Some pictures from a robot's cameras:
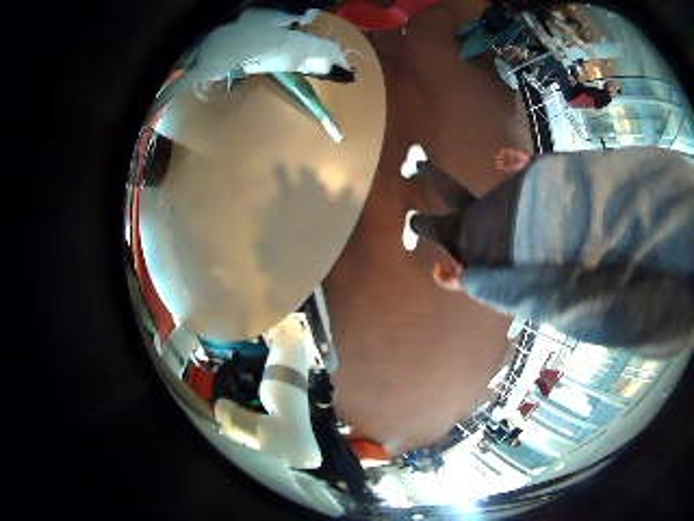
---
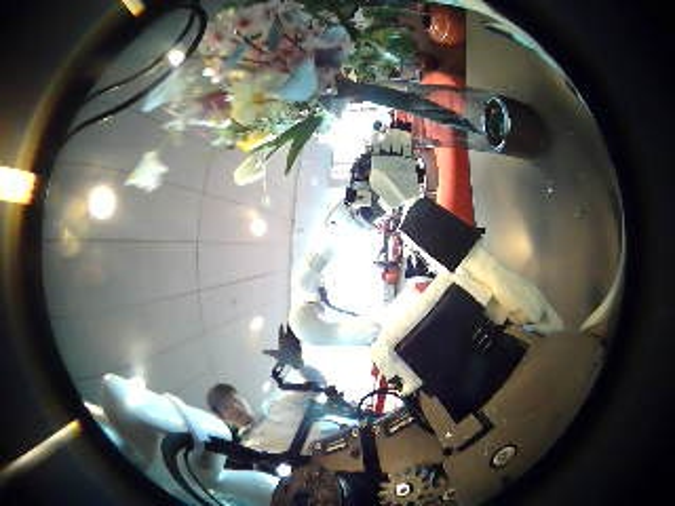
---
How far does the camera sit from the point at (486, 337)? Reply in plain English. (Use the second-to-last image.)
About 181.7 centimeters from the camera.

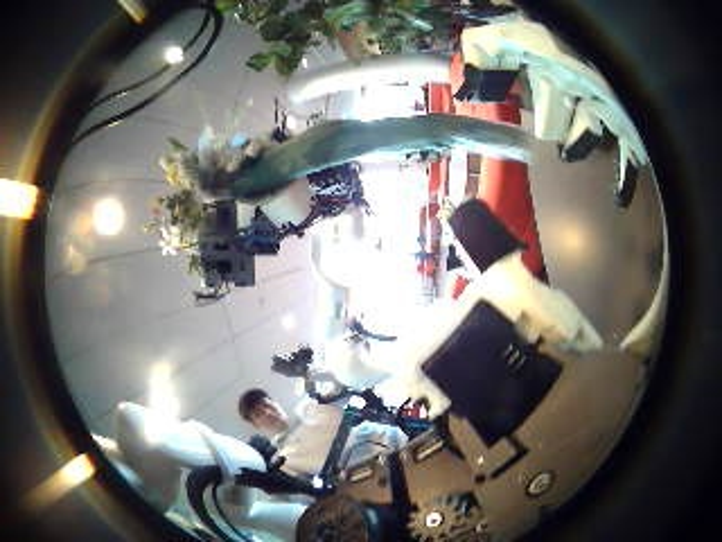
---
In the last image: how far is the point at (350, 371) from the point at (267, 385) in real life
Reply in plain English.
My estimate is 246.8 centimeters.

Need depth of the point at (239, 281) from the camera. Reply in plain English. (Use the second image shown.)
It's 196.4 centimeters away.

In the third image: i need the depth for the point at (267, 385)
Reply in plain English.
Estimated at 194.2 centimeters.

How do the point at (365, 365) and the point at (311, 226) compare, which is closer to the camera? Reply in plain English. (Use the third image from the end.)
The point at (311, 226), by the look of it.

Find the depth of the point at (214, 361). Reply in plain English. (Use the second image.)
It's roughly 140.7 centimeters from the lens.

